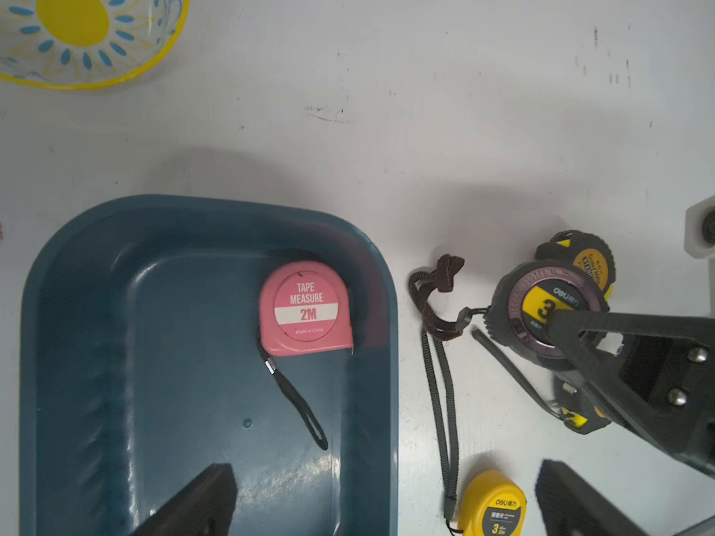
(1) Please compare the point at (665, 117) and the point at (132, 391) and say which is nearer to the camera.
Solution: the point at (132, 391)
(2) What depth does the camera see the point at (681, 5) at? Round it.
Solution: approx. 17 inches
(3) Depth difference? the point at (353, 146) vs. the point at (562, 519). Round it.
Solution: approx. 8 inches
